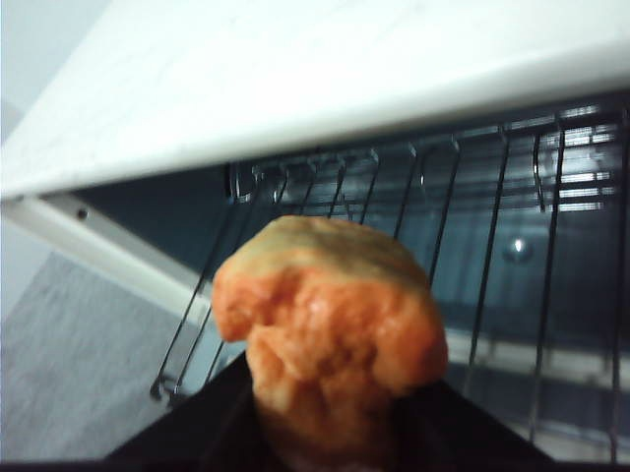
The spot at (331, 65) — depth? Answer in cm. 8.1 cm.
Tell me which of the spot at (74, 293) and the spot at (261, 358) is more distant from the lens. Probably the spot at (74, 293).
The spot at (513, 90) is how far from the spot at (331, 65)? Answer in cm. About 3.3 cm apart.
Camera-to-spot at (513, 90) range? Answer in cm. Depth: 6.2 cm.
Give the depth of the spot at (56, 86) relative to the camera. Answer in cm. Somewhere near 22.8 cm.
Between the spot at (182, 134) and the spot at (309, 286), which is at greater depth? The spot at (182, 134), I'd say.
